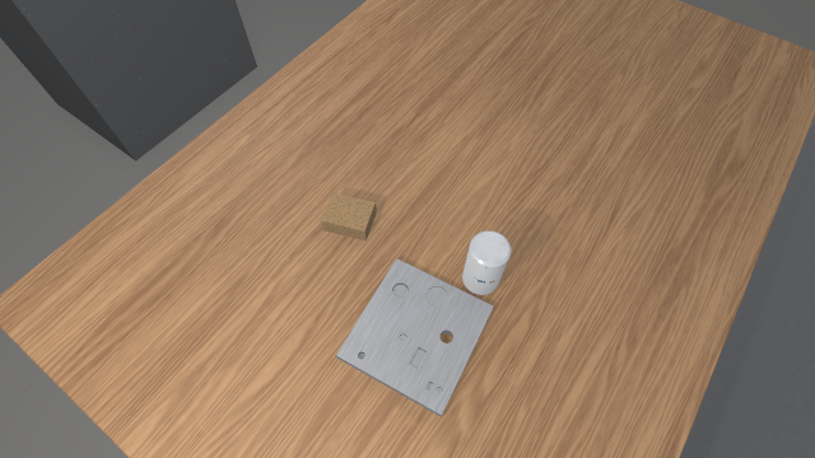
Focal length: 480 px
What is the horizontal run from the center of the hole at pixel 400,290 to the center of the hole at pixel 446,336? 0.114 meters.
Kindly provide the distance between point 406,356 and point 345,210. 0.292 meters.
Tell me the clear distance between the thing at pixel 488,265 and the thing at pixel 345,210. 0.191 meters.
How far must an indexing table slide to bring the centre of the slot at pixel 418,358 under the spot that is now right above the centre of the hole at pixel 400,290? 0.122 meters.
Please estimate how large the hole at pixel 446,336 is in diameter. 0.022 meters.
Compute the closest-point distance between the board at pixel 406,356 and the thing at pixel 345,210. 0.072 meters.
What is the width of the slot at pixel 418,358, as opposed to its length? 0.016 meters.
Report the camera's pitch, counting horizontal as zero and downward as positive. 60 degrees.
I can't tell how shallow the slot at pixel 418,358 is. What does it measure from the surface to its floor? 0.007 meters.
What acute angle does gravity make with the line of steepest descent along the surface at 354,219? 90 degrees.
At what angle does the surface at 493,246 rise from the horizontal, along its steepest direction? 0 degrees.
